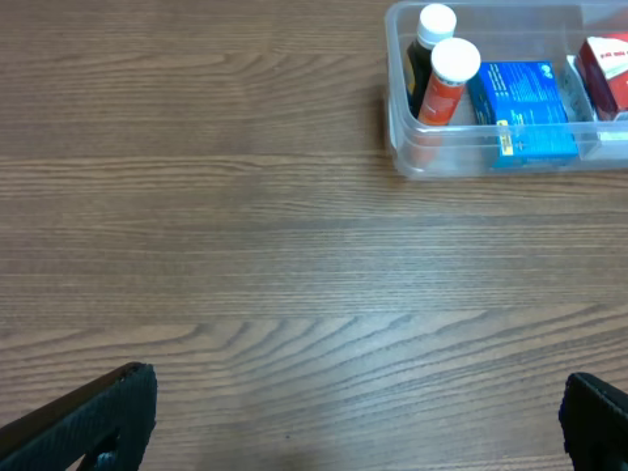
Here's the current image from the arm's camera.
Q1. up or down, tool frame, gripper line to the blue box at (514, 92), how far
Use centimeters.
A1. up: 1.7

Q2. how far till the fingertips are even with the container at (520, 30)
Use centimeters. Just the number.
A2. 37.3

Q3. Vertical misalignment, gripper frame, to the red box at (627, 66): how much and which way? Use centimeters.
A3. up: 4.3

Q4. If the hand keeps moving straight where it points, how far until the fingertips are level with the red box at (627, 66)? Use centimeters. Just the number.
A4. 35.4

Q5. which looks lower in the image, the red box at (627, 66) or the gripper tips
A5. the gripper tips

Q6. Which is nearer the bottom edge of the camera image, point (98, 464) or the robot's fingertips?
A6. point (98, 464)

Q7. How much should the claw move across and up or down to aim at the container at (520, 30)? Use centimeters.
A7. right: 15.3, up: 7.2

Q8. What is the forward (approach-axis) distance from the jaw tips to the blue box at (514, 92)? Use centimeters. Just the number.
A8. 36.5

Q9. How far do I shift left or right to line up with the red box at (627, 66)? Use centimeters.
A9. right: 25.2

